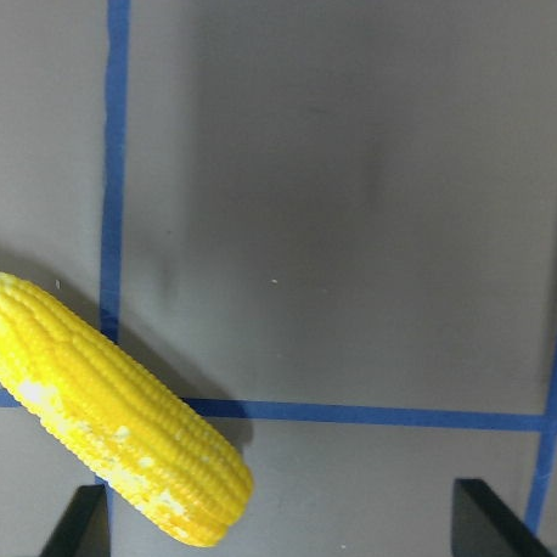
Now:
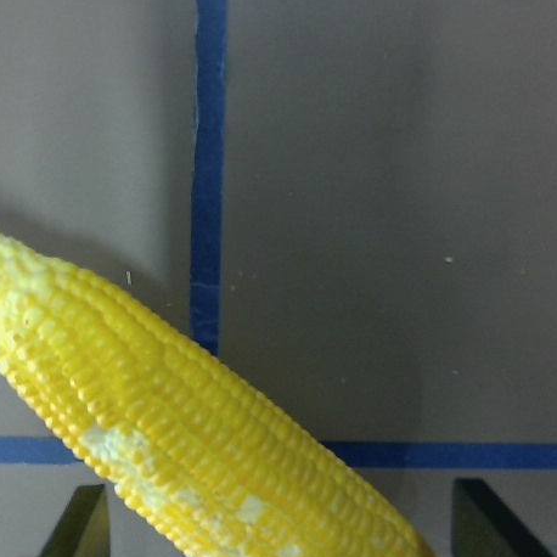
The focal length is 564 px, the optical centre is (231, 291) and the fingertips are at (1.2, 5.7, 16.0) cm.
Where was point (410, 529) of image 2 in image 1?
[233, 454]
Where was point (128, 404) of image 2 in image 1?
[47, 369]
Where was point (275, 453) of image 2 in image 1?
[141, 402]
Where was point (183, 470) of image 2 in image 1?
[80, 409]
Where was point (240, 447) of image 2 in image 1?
[118, 397]
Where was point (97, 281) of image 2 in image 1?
[32, 290]
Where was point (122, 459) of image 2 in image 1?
[43, 402]
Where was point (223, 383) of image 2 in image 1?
[111, 358]
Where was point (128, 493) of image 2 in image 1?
[47, 423]
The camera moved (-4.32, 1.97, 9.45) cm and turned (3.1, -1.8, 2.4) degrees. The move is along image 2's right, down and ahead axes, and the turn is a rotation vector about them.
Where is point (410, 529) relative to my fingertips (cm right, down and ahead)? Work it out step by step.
In image 1: (233, 454)
Lens distortion: small
With the camera's turn undone = (233, 454) rotated by (-3.1, 1.8, -2.4) degrees = (259, 487)
Disparity in x = 259 − 410 = -151 px
Pixels from centre = 259 − 231 = 28 px
Depth = (focal length × move right − pixels from centre × move ahead) / disparity = (564 × (-4.32) − 28 × 9.45) / (-151) = (-2436.48 − 264.6) / (-151) = -2701.08 / (-151) = 17.9 cm
Right of the camera = (x − centre x) × depth / focal length = (410 − 231) × 17.9 / 564 = 5.7 cm
Down from the camera = (y − centre y) × depth / focal length = (529 − 291) × 17.9 / 564 = 7.6 cm
Offset = (right, down, depth) − fingertips = (5.7, 7.6, 17.9) − (1.2, 5.7, 16.0) = (4.5, 1.9, 1.9) cm
Between the fingers? no
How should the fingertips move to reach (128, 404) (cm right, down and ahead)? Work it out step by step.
In image 1: (47, 369)
Lens distortion: small
With the camera's turn undone = (47, 369) rotated by (-3.1, 1.8, -2.4) degrees = (69, 407)
Disparity in x = 69 − 128 = -59 px
Pixels from centre = 69 − 231 = -162 px
Depth = (focal length × move right − pixels from centre × move ahead) / disparity = (564 × (-4.32) − (-162) × 9.45) / (-59) = (-2436.48 − (-1530.9)) / (-59) = -905.58 / (-59) = 15.3 cm
Right of the camera = (x − centre x) × depth / focal length = (128 − 231) × 15.3 / 564 = -2.8 cm
Down from the camera = (y − centre y) × depth / focal length = (404 − 291) × 15.3 / 564 = 3.1 cm
Offset = (right, down, depth) − fingertips = (-2.8, 3.1, 15.3) − (1.2, 5.7, 16.0) = (-4.0, -2.6, -0.7) cm
Between the fingers? no
